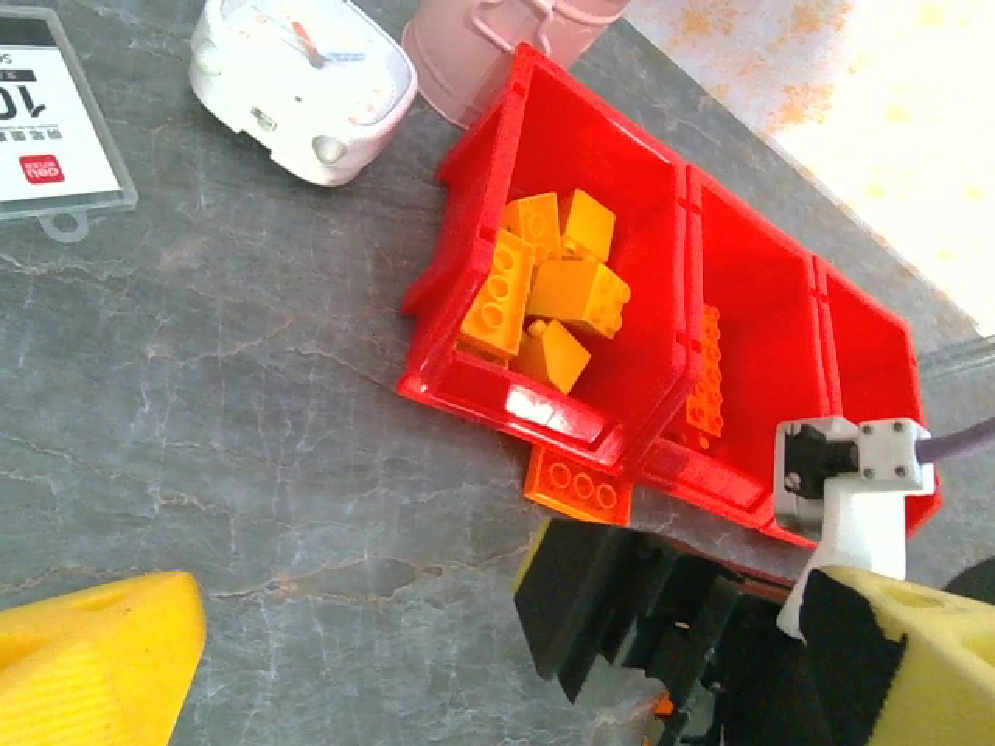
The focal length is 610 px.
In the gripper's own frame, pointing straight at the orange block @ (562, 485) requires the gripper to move down.
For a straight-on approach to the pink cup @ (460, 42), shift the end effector 0.8 inches to the left and 3.6 inches up.
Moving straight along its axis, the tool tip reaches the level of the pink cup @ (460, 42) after 12.0 inches.
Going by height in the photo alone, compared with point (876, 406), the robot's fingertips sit lower.
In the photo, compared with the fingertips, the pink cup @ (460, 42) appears higher.
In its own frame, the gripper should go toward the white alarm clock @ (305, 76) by 3.5 inches to the left and 2.9 inches up.
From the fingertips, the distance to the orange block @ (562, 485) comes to 8.9 inches.
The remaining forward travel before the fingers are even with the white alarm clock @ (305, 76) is 9.4 inches.
